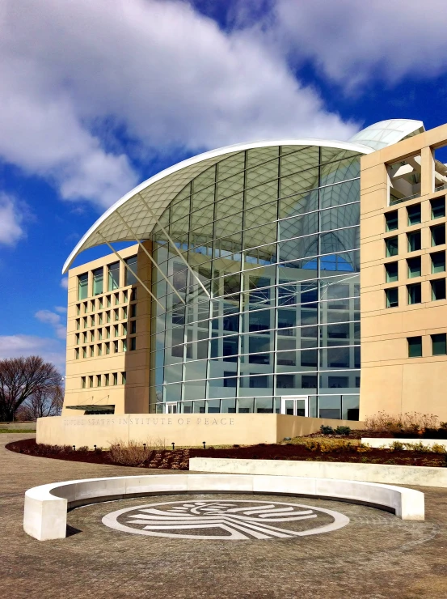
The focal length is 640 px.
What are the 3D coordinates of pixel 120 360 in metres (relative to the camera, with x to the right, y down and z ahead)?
(-9.92, 5.85, 60.97)

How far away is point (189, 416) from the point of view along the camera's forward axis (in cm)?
3316

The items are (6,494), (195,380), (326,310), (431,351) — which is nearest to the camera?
(6,494)

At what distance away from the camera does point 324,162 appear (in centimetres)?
4312

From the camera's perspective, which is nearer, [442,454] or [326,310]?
[442,454]

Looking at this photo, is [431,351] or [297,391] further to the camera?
[297,391]

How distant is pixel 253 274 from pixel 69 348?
1241 inches

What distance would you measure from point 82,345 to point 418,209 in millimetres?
41941

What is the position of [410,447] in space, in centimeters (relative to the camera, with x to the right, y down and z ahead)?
(750, 593, 2553)

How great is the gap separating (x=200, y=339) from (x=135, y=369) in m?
11.5

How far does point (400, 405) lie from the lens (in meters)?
34.5

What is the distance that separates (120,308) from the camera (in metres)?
62.0

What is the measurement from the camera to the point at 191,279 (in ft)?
169

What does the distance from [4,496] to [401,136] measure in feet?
115

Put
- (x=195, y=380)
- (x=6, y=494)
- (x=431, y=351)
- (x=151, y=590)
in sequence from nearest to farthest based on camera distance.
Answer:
(x=151, y=590)
(x=6, y=494)
(x=431, y=351)
(x=195, y=380)

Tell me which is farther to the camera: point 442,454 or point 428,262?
point 428,262

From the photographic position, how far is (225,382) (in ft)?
150

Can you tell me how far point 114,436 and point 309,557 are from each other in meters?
27.4

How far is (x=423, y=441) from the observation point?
25297 mm

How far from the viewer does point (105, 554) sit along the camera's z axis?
896 cm

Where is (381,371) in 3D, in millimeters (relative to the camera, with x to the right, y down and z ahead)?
(8980, 4101, 36031)

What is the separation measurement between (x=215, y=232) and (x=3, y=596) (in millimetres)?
43571

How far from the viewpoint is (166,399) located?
52.7 metres
